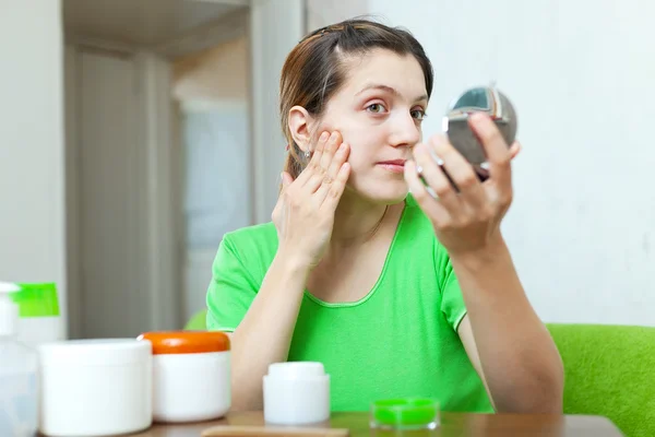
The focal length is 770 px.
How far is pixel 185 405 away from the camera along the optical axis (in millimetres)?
633

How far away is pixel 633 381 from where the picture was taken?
99cm

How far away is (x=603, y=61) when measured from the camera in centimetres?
165

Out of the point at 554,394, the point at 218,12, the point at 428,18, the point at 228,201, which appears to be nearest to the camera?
the point at 554,394

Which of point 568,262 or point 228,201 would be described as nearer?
point 568,262

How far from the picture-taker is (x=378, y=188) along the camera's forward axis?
1.06m

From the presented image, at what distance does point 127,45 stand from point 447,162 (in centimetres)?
359

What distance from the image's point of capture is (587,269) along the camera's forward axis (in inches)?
66.7

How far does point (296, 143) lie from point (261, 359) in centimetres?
42

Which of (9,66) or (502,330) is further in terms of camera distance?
(9,66)

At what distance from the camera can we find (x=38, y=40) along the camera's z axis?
2660 mm

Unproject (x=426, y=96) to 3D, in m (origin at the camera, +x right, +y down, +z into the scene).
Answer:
(0.14, -0.17, 1.09)

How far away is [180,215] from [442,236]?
139 inches

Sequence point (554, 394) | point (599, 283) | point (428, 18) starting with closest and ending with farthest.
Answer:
point (554, 394)
point (599, 283)
point (428, 18)

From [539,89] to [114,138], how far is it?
8.64ft

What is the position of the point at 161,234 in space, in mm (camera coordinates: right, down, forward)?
(-864, 82, 3980)

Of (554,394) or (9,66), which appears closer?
(554,394)

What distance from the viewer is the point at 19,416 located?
58cm

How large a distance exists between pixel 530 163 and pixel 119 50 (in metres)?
2.70

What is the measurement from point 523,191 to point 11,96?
1750 millimetres

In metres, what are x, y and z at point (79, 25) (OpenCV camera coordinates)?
(-1.19, -0.92, 3.68)

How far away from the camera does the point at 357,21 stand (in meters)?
1.20

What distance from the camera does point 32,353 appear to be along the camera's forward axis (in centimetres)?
58
